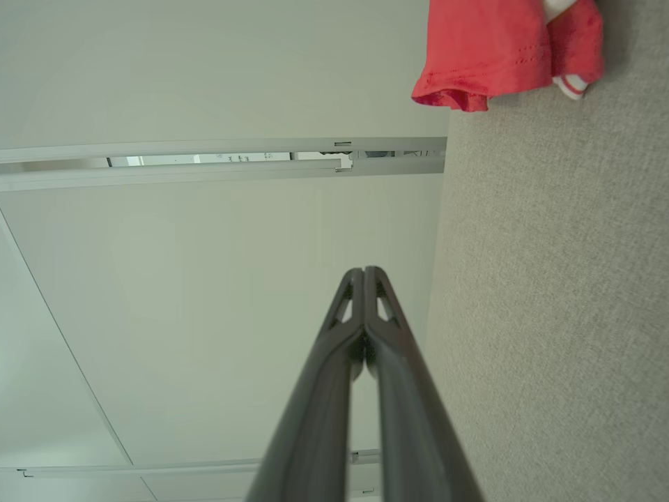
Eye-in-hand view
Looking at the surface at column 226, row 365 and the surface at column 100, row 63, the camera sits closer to the surface at column 100, row 63.
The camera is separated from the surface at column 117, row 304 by 83.6 cm.
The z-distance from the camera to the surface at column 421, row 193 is 76.3 cm.
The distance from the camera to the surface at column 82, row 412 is 98.5 cm.
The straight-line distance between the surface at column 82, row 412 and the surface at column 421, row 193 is 110.1 cm.
